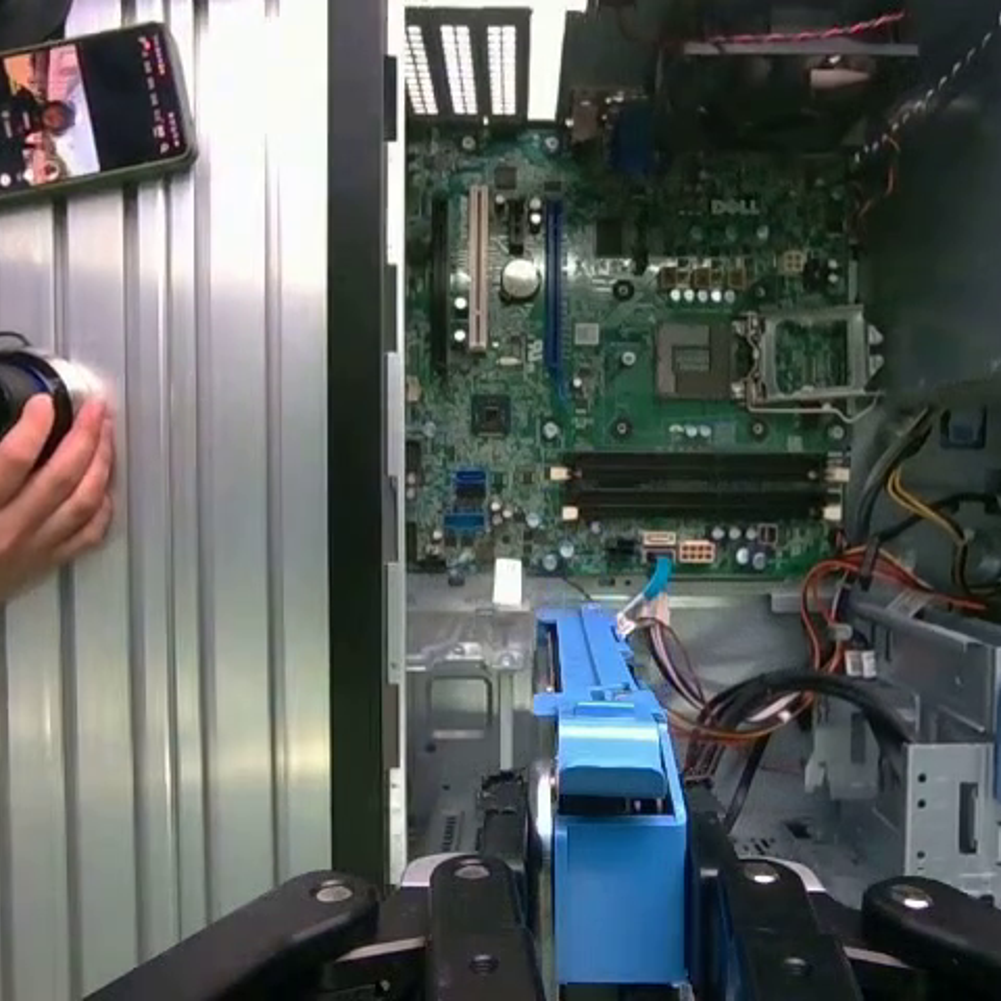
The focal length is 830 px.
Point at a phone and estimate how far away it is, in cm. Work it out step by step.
Pixel: (34, 115)
Edge pixels: (23, 53), (50, 190)
Apparent size = √((50 - 23)² + (190 - 53)²) = 140 px
True size ≈ 7.6 cm
Distance = focal length · true size / apparent size = 830 · 7.6 / 140 = 45.1 cm
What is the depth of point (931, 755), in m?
0.315
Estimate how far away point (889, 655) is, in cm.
40.6
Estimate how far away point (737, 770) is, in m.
0.469
